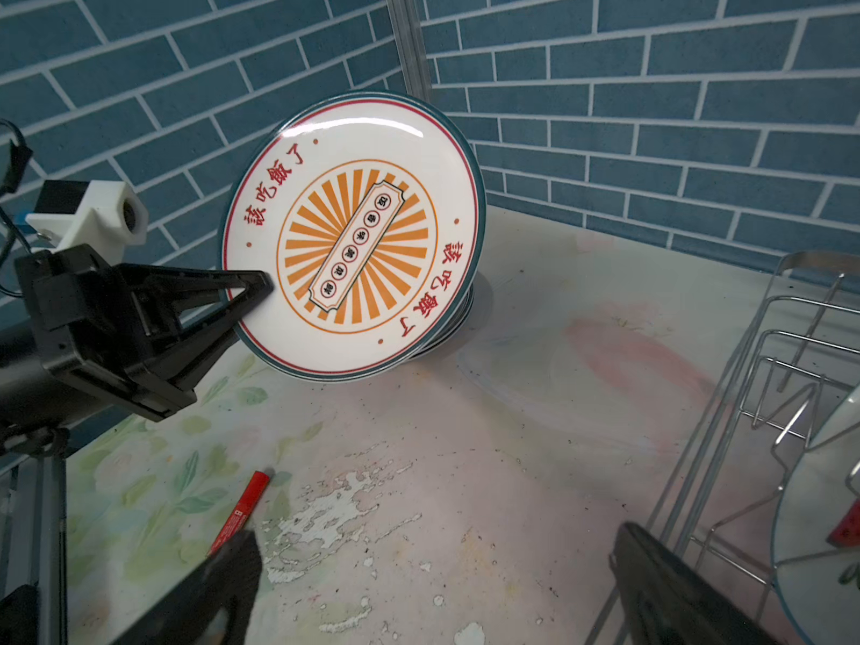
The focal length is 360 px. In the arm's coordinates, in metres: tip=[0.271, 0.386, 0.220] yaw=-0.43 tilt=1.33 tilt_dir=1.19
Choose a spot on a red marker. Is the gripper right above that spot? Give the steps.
Red marker: pixel (240, 510)
Going straight down, the gripper lands: below the picture
Error right in the picture ~ -0.225 m
Error up in the picture ~ 0.122 m
Picture right, in the arm's axes = (cos(yaw), sin(yaw)) = (cos(-0.43), sin(-0.43)) = (0.909, -0.417)
Picture up, in the arm's axes = (-sin(yaw), cos(yaw)) = (0.417, 0.909)
Move = error right * picture right + error up * picture up = -0.225 * (0.909, -0.417) + 0.122 * (0.417, 0.909) = (-0.154, 0.205) m
New position = tip + move = (0.271, 0.386) + (-0.154, 0.205) = (0.117, 0.591) m
Distance to move = sqrt((-0.154)**2 + 0.205**2) = 0.256 m
Lined up (within 0.02 m)? 0.256 >= 0.02, so no
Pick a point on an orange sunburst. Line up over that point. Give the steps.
Orange sunburst: pixel (352, 239)
Going straight down, the gripper lands: below the picture
Error right in the picture ~ -0.049 m
Error up in the picture ~ 0.182 m
Picture right, in the arm's axes = (cos(yaw), sin(yaw)) = (cos(-0.43), sin(-0.43)) = (0.909, -0.417)
Picture up, in the arm's axes = (-sin(yaw), cos(yaw)) = (0.417, 0.909)
Move = error right * picture right + error up * picture up = -0.049 * (0.909, -0.417) + 0.182 * (0.417, 0.909) = (0.031, 0.186) m
New position = tip + move = (0.271, 0.386) + (0.031, 0.186) = (0.302, 0.572) m
Distance to move = sqrt(0.031**2 + 0.186**2) = 0.189 m
Lined up before the move (within 0.02 m)? 0.189 >= 0.02, so no
